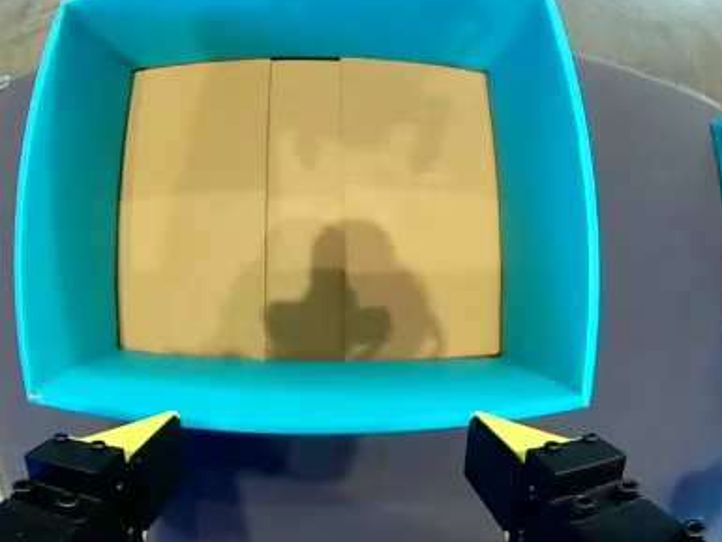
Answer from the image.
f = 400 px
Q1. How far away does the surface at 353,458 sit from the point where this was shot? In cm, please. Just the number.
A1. 34.4

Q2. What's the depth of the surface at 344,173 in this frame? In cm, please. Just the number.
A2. 33.8

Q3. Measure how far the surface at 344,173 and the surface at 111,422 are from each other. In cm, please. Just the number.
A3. 33.5

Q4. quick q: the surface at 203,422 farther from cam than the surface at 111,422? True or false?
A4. false

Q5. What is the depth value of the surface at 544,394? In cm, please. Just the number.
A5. 22.6

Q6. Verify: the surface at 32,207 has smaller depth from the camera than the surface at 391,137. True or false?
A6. true

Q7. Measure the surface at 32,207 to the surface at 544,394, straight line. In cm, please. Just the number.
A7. 35.7

